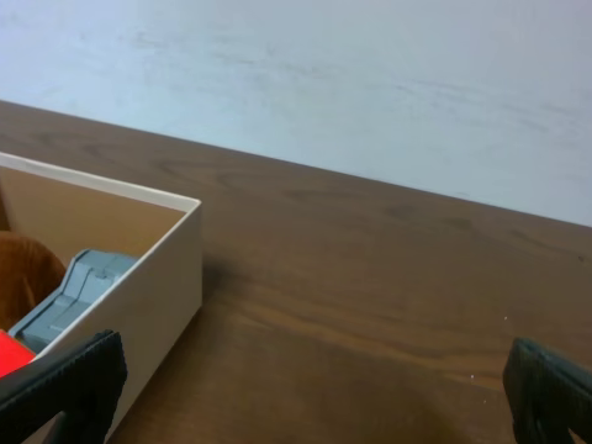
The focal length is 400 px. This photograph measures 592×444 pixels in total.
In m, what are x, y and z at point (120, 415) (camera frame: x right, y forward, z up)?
(-0.107, 0.246, -0.118)

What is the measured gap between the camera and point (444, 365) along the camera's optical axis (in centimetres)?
31.7

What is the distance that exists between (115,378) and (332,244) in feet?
1.183

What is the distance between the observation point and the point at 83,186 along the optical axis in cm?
30.2

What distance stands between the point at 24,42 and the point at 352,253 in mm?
641

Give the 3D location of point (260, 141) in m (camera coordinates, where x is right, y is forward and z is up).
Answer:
(-0.055, 0.631, 0.127)

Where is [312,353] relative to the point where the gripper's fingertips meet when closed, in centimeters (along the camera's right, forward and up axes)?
(1.1, 21.9, -6.9)

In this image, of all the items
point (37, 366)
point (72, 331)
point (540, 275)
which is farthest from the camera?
point (540, 275)

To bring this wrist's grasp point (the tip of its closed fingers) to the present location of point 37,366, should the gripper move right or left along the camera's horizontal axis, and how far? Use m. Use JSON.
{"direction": "left", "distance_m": 0.049}

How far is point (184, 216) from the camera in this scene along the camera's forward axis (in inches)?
10.80

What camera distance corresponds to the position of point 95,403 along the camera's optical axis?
8.6 cm

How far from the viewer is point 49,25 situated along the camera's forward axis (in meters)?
0.632

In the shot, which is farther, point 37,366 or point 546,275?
point 546,275

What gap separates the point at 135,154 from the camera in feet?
1.919

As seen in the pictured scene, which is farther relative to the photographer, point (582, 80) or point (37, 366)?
point (582, 80)

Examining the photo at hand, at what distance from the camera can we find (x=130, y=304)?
0.228 meters

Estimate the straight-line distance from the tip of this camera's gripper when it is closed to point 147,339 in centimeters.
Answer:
19.5

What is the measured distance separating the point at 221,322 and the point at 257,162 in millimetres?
333

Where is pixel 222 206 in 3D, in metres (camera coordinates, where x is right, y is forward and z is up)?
(-0.088, 0.489, 0.019)

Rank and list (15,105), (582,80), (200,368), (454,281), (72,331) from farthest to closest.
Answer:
(15,105) → (582,80) → (454,281) → (200,368) → (72,331)

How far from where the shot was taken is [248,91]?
598mm

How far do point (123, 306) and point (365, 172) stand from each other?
45.8 cm

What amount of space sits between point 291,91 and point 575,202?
0.439 m

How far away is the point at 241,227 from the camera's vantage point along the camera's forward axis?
1.487ft

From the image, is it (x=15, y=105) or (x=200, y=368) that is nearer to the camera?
(x=200, y=368)

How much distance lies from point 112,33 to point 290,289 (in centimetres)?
50.1

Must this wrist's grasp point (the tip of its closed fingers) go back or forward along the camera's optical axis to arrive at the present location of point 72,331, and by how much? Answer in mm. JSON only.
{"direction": "forward", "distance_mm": 88}
